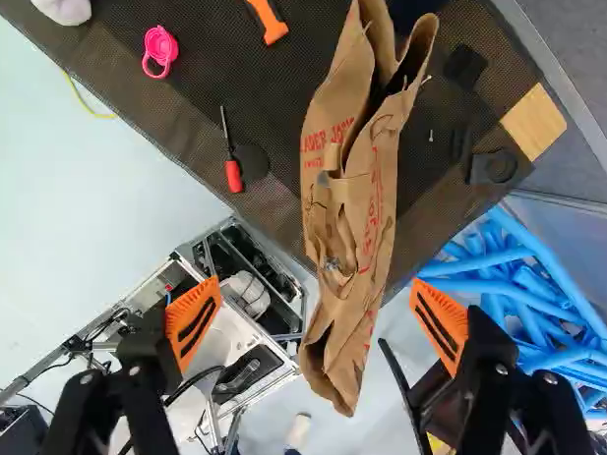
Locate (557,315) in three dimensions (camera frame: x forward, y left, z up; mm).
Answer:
(1080, -1288, -449)

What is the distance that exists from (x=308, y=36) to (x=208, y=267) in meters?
0.64

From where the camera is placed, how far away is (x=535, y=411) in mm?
87

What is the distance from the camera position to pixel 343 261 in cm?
21.8

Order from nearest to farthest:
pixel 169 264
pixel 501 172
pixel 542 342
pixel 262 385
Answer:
pixel 501 172 < pixel 169 264 < pixel 262 385 < pixel 542 342

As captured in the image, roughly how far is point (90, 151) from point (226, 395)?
1.22 m

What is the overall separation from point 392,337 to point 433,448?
25.36 inches

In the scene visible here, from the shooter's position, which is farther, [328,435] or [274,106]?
[328,435]

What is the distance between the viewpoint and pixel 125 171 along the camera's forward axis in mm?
1154

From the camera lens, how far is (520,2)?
14.51 inches

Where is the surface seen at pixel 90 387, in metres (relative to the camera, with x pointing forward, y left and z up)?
(0.099, 0.090, -0.067)

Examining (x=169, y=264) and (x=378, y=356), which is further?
(x=378, y=356)

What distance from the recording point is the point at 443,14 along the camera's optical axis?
16.23 inches

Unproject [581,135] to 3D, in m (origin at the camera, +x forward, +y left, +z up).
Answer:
(0.467, -0.610, 0.204)

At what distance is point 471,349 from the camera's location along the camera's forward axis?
10.6cm

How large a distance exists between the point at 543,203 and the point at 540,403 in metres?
1.00

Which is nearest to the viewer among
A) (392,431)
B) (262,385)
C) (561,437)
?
(561,437)

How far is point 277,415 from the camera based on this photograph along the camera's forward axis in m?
1.55

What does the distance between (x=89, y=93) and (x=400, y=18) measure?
4.250 feet

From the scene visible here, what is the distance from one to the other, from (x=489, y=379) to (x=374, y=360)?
156.5 centimetres

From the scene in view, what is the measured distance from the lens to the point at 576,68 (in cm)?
37.7

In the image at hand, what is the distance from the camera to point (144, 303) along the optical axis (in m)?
0.79

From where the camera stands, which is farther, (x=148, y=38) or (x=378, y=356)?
(x=378, y=356)
